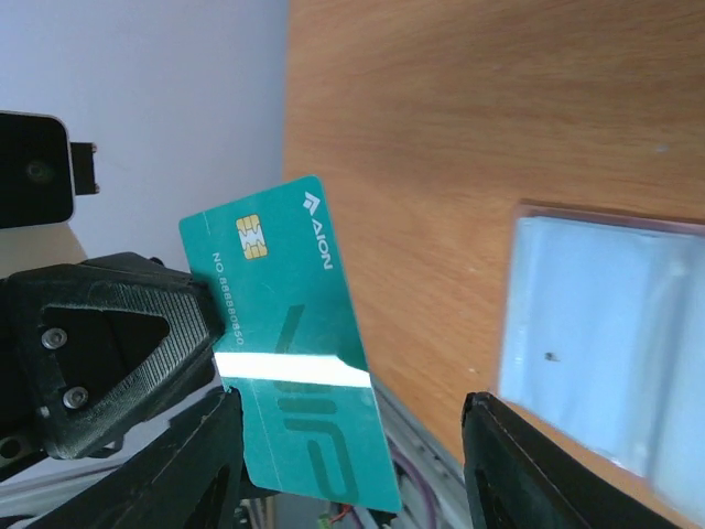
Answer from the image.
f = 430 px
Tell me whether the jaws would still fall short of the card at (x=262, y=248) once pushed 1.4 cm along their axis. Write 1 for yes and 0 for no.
1
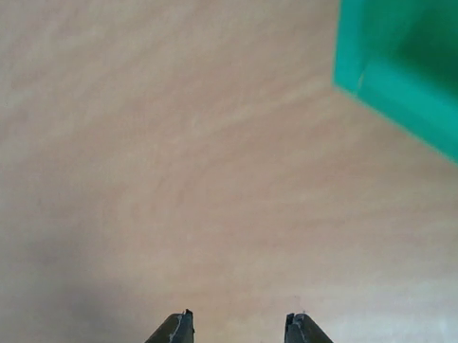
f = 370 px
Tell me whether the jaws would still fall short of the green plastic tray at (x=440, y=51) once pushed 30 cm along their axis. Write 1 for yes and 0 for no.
0
